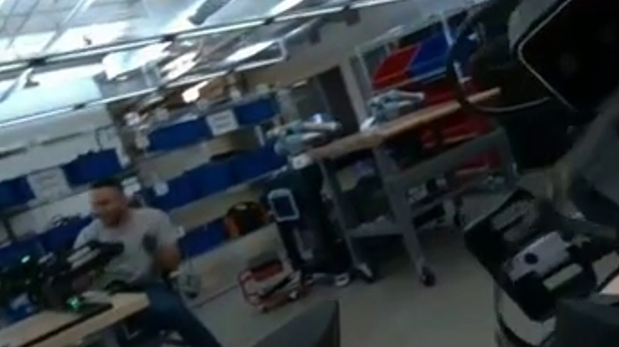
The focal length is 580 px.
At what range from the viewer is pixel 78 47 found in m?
5.983

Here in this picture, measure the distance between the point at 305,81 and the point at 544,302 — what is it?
5792 millimetres

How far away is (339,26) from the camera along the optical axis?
604.5 centimetres

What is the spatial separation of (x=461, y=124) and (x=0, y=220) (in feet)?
12.060

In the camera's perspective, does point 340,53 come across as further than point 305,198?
Yes

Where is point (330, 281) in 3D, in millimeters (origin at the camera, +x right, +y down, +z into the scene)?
(156, 782, 4199)

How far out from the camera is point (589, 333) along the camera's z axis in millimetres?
84

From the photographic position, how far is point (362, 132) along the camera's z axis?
400.6cm

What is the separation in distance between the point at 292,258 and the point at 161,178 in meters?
2.049

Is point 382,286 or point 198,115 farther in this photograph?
point 198,115

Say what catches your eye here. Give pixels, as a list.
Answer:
- seated person (141, 256)

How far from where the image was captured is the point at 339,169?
409.2cm

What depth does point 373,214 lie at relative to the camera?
405.6cm

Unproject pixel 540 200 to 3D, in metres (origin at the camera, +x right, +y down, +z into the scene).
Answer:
(0.097, 0.011, 0.235)

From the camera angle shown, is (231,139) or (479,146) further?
(231,139)

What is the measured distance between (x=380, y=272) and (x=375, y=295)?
426mm

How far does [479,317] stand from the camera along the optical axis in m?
2.730

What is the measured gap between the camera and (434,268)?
3.688 meters
